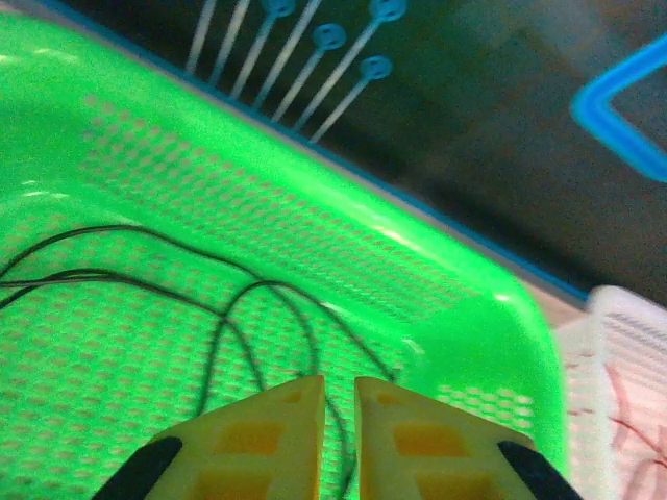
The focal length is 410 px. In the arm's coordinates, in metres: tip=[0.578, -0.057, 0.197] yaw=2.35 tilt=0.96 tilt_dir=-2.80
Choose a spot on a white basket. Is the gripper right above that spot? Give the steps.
White basket: pixel (624, 324)
Where the gripper would land: (187, 399)
Error right in the picture: about 0.331 m
Error up in the picture: about 0.063 m
Picture right, in the arm's axes = (cos(yaw), sin(yaw)) = (cos(2.35), sin(2.35)) = (-0.703, 0.711)
Picture up, in the arm's axes = (-sin(yaw), cos(yaw)) = (-0.711, -0.703)
Move = error right * picture right + error up * picture up = 0.331 * (-0.703, 0.711) + 0.063 * (-0.711, -0.703) = (-0.277, 0.191) m
Goal = tip + move = (0.578, -0.057) + (-0.277, 0.191) = (0.301, 0.134) m
Length of the move = sqrt((-0.277)^2 + 0.191^2) = 0.336 m
Lined up (within 0.02 m)? 0.336 >= 0.02, so no
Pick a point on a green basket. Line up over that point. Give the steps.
Green basket: pixel (261, 209)
Where the gripper would land: (187, 399)
Error right in the picture: about 0.015 m
Error up in the picture: about 0.101 m
Picture right, in the arm's axes = (cos(yaw), sin(yaw)) = (cos(2.35), sin(2.35)) = (-0.703, 0.711)
Picture up, in the arm's axes = (-sin(yaw), cos(yaw)) = (-0.711, -0.703)
Move = error right * picture right + error up * picture up = 0.015 * (-0.703, 0.711) + 0.101 * (-0.711, -0.703) = (-0.082, -0.060) m
Goal = tip + move = (0.578, -0.057) + (-0.082, -0.060) = (0.496, -0.117) m
Length of the move = sqrt((-0.082)^2 + (-0.060)^2) = 0.102 m
Lined up already (within 0.02 m)? 0.102 >= 0.02, so no
